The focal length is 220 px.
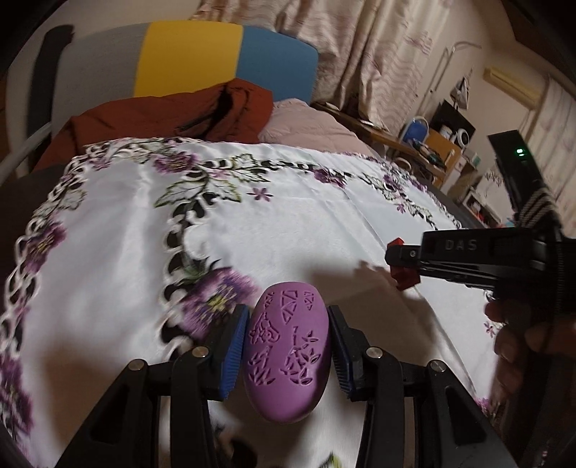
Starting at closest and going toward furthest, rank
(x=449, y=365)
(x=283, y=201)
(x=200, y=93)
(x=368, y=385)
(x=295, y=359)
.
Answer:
(x=368, y=385)
(x=295, y=359)
(x=449, y=365)
(x=283, y=201)
(x=200, y=93)

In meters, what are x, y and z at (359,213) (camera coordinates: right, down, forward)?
(0.103, -0.053, 0.294)

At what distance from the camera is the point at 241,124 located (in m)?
0.506

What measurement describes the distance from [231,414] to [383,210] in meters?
0.345

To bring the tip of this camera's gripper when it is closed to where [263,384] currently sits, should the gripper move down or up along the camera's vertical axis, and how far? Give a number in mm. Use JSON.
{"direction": "down", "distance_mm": 18}

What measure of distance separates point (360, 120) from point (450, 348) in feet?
3.921

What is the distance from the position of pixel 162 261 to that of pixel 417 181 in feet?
2.273

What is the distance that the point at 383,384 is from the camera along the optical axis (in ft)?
0.182

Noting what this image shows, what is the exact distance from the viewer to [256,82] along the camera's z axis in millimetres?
691

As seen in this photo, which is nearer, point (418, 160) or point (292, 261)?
point (292, 261)

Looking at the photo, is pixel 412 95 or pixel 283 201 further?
pixel 412 95

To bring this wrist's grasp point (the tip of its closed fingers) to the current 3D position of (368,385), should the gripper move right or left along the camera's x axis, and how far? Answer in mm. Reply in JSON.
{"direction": "right", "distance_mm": 28}

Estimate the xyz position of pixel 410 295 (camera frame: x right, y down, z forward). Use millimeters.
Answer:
(133, 46, 206)

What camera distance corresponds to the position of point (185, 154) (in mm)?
274

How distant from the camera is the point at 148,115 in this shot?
0.437 meters

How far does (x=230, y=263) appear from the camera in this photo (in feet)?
0.547

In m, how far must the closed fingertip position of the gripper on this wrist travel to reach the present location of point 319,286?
0.057

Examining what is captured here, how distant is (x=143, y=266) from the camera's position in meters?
0.143

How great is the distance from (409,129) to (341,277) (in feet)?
6.648

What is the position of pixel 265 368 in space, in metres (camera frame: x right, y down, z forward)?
(-0.009, 0.048, 0.082)

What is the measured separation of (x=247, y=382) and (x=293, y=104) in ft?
3.132

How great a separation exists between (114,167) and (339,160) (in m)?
0.425

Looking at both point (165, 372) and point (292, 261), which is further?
point (292, 261)

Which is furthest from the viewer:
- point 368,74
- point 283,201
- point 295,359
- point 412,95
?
point 412,95

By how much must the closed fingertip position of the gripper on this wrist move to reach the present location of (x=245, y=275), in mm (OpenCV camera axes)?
(-30, -17, 33)

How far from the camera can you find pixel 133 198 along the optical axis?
18.6cm

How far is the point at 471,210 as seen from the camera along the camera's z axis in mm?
1939
